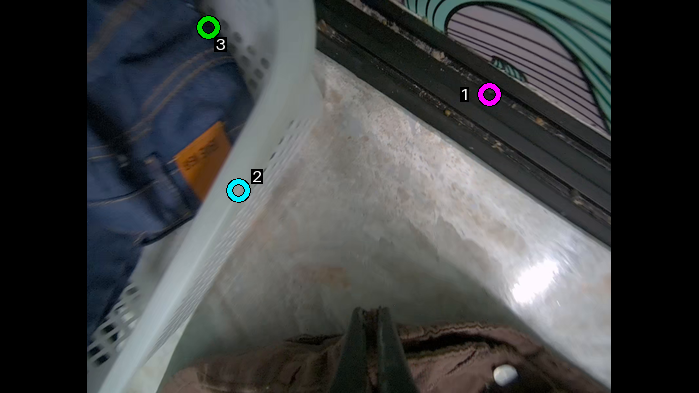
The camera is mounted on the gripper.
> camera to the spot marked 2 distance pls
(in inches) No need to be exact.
approx. 4 in
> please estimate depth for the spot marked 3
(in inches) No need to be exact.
approx. 7 in
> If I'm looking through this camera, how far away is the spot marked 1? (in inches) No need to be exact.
approx. 7 in
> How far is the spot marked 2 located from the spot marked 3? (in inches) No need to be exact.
approx. 6 in
